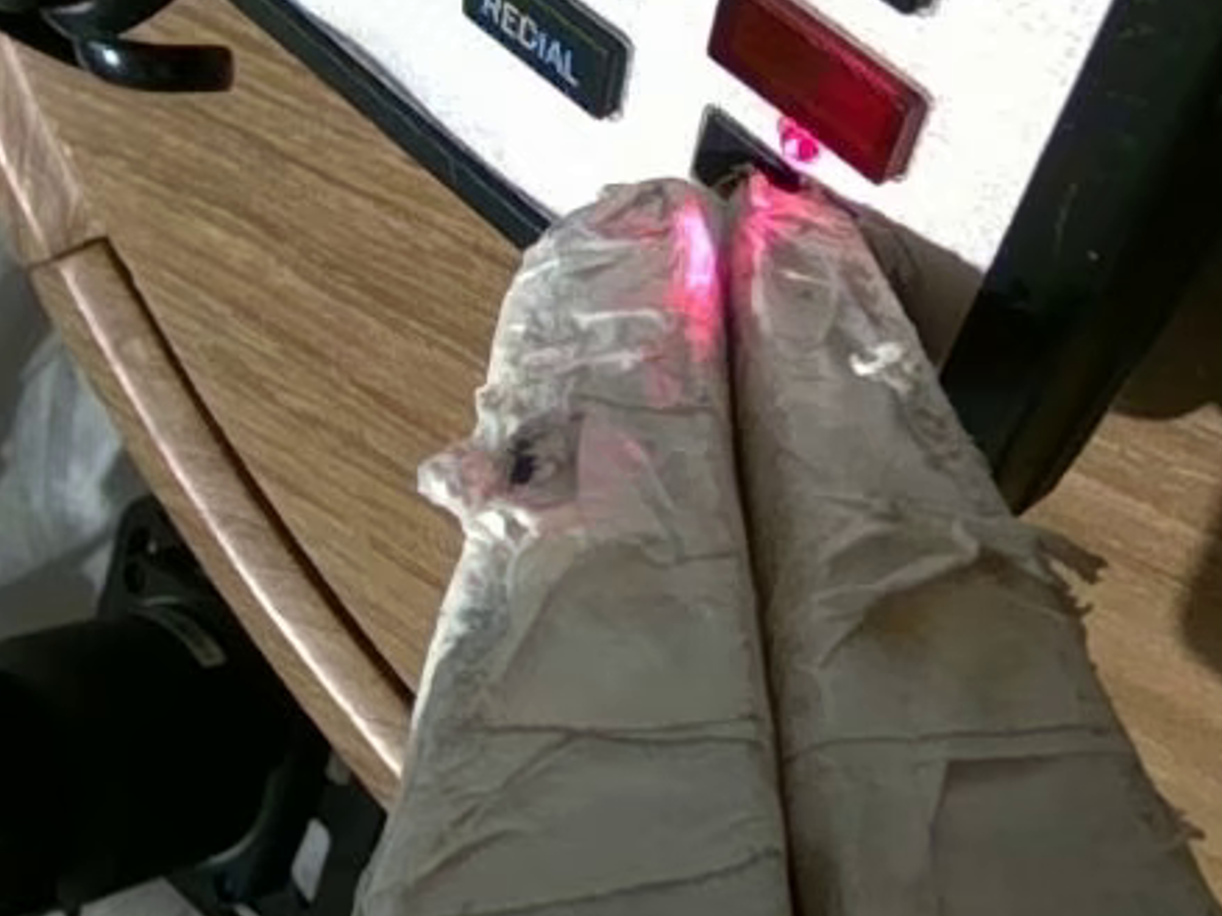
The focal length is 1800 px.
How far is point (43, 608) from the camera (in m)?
0.733
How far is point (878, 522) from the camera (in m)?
0.093
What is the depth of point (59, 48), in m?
0.183
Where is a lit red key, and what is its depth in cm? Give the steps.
Position in the image: (816, 73)
Endpoints: (720, 7), (911, 147)
Size in pixels = sqrt((911 - 720)^2 + (147 - 7)^2) = 237 px
Actual size: about 1.4 cm
Distance = focal length * actual size / size in pixels = 1800 * 1.4 / 237 = 10.6 cm
